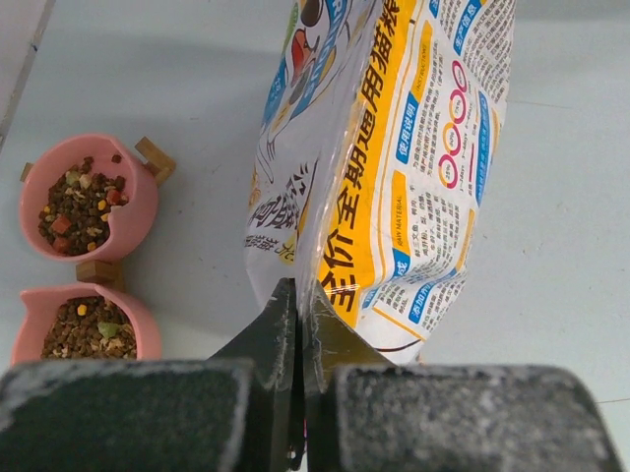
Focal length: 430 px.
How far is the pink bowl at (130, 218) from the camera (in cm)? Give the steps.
Real span ≈ 13.4 cm
Edges: (21, 198), (157, 198)
Span in pixels = 157 − 21 = 136 px
Distance from the camera = focal length × real span ÷ span in pixels = 430 × 13.4 ÷ 136 = 42.4 cm
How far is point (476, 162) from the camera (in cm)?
24.1
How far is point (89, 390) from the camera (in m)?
0.03
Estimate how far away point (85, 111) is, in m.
0.49
